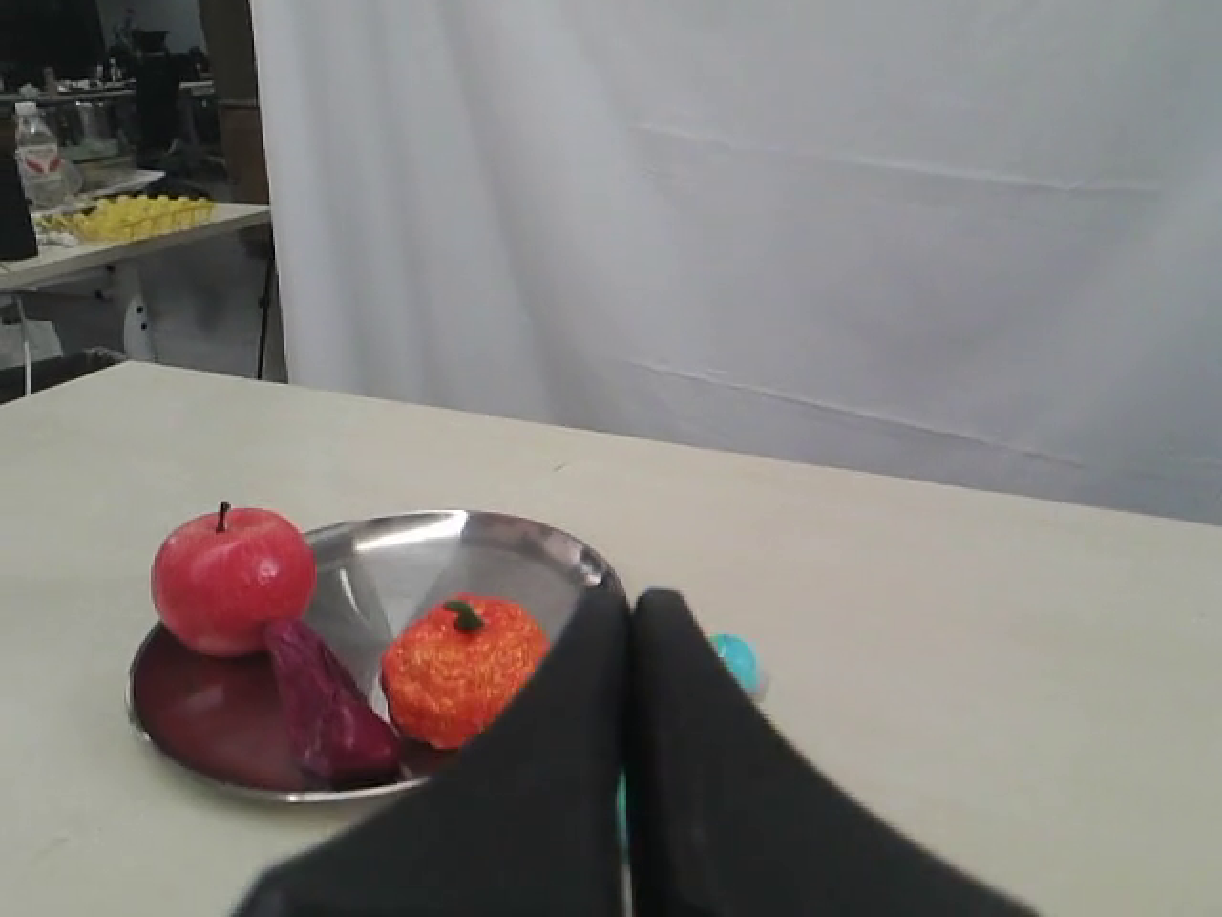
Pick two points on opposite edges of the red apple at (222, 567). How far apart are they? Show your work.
Physical span ≈ 7.2 cm
Edge pixels: (184, 525), (269, 620)
Span in pixels = √((269 - 184)² + (620 - 525)²) = 127 px
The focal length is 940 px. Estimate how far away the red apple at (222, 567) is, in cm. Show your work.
Depth = focal length × physical span / span in pixels = 940 × 7.2 / 127 = 53.3 cm
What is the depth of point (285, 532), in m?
0.522
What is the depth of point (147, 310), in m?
1.884
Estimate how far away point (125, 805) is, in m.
0.424
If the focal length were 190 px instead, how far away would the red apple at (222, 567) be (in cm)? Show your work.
Depth = focal length × physical span / span in pixels = 190 × 7.2 / 127 = 10.8 cm
